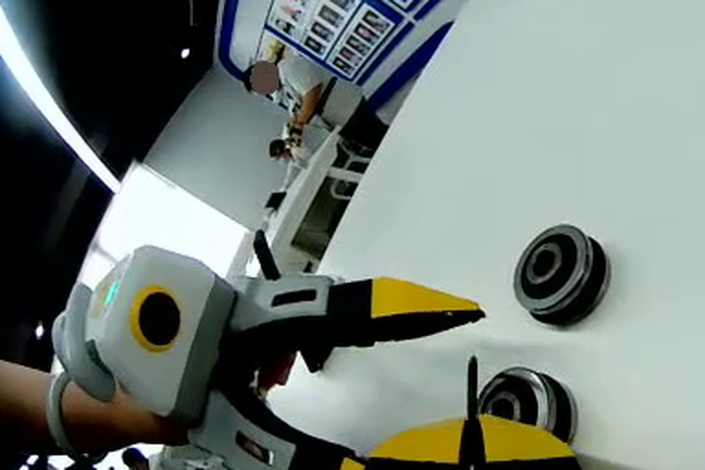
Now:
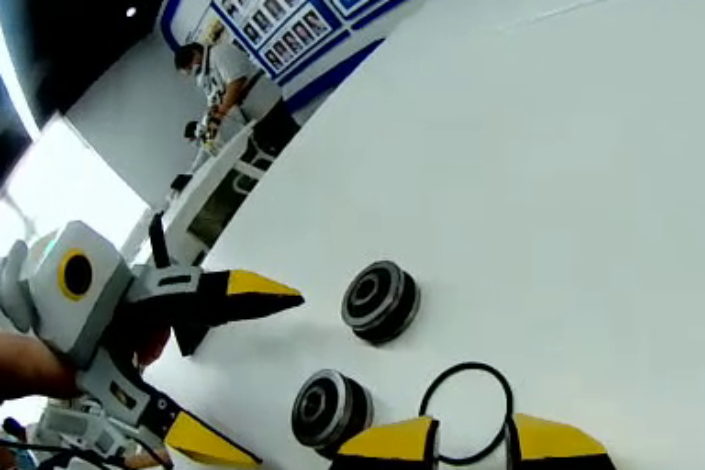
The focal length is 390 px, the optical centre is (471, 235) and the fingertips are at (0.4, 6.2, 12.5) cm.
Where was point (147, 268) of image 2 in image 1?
[256, 282]
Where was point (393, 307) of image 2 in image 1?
[585, 280]
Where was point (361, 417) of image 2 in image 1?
[565, 420]
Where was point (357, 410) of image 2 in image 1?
[561, 413]
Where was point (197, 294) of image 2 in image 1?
[329, 317]
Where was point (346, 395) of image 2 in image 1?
[547, 397]
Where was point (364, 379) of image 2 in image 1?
[556, 372]
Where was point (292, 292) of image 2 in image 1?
[465, 305]
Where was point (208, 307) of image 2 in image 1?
[351, 329]
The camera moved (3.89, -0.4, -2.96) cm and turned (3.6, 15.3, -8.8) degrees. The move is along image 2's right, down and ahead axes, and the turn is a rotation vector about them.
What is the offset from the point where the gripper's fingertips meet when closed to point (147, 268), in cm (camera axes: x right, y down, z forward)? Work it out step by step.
Same point in image 1: (256, 282)
Lens distortion: too large to triangulate
Depth ≈ 19.4 cm
Right of the camera ≈ -21.8 cm
Down from the camera ≈ 2.3 cm
Offset = (right, down, depth) - fingertips = (-21.8, 2.3, 19.4) - (0.4, 6.2, 12.5) = (-22.2, -3.9, 6.9) cm
Between the fingers? no
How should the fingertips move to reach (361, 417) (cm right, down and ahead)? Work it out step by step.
Same point in image 1: (565, 420)
Lens distortion: too large to triangulate
Depth ≈ 16.0 cm
Right of the camera ≈ -5.1 cm
Down from the camera ≈ 8.4 cm
Offset = (right, down, depth) - fingertips = (-5.1, 8.4, 16.0) - (0.4, 6.2, 12.5) = (-5.5, 2.2, 3.5) cm
Between the fingers? no
